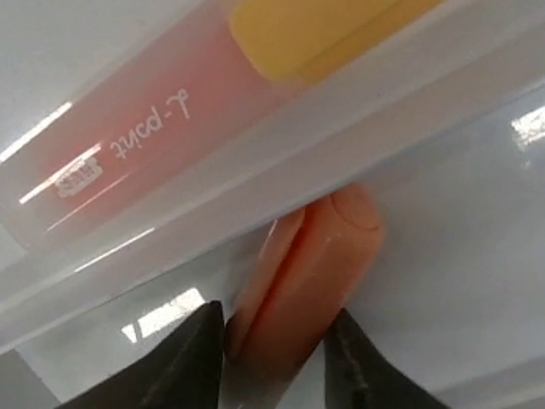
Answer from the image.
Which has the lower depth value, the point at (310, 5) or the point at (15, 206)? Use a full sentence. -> Looking at the point at (310, 5) and the point at (15, 206), the camera sits closer to the point at (310, 5).
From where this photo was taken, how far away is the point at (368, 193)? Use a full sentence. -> The point at (368, 193) has a depth from the camera of 13.3 cm.
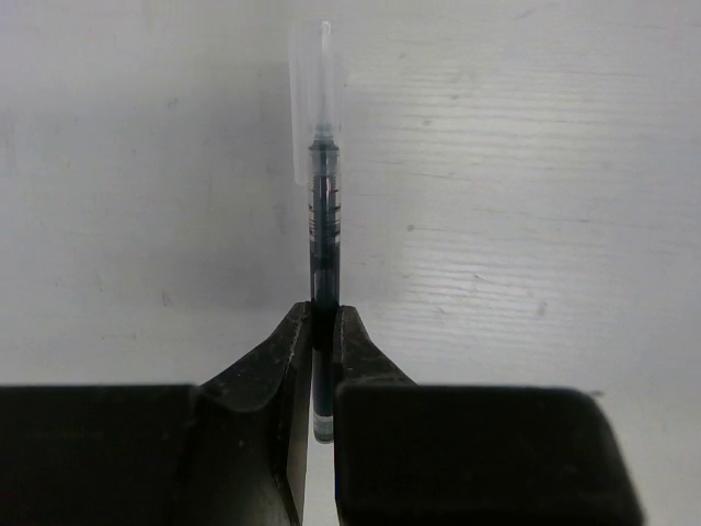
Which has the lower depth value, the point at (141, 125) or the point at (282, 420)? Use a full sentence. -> Looking at the point at (141, 125) and the point at (282, 420), the camera sits closer to the point at (282, 420).
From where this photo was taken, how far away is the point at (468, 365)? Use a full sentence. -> The point at (468, 365) has a depth from the camera of 20.4 cm.
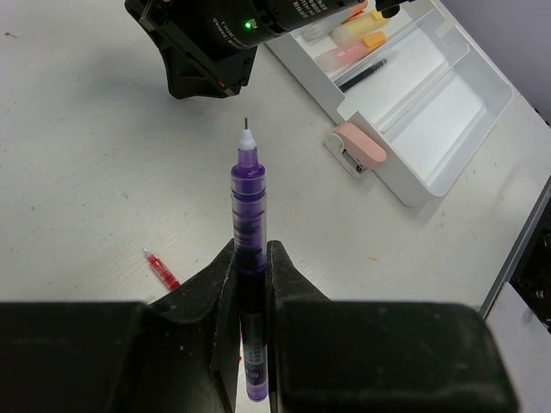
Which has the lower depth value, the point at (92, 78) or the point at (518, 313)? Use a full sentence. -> Looking at the point at (92, 78) and the point at (518, 313), the camera sits closer to the point at (92, 78).
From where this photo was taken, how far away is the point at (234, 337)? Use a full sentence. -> The point at (234, 337) has a depth from the camera of 9.3 cm.
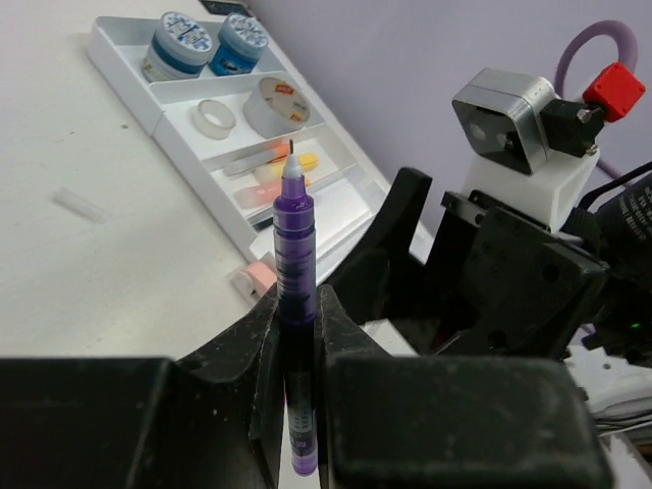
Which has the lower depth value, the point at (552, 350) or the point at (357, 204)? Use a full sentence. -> Looking at the point at (552, 350) and the point at (357, 204), the camera sits closer to the point at (552, 350).
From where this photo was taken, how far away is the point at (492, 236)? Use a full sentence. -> The point at (492, 236) has a depth from the camera of 19.1 cm.
